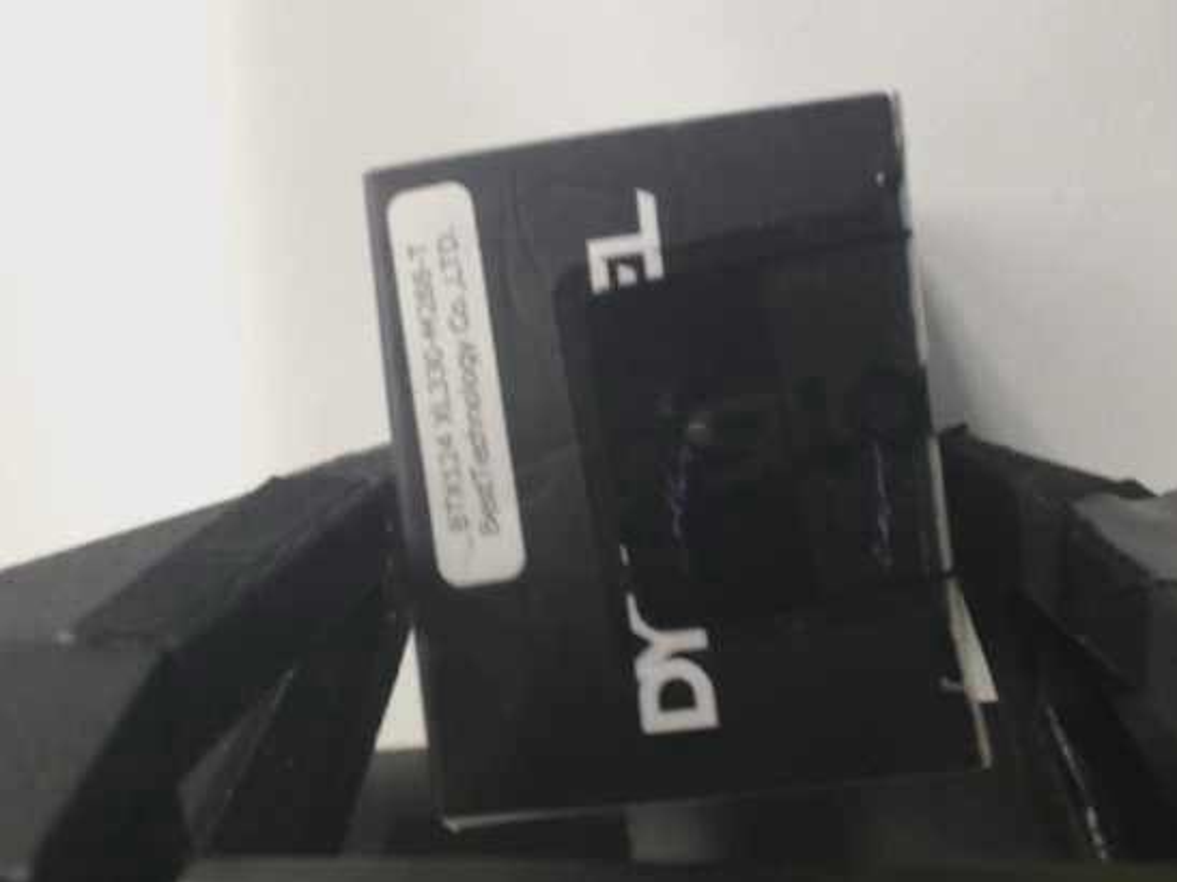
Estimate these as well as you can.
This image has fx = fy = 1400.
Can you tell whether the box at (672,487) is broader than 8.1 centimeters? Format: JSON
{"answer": false}
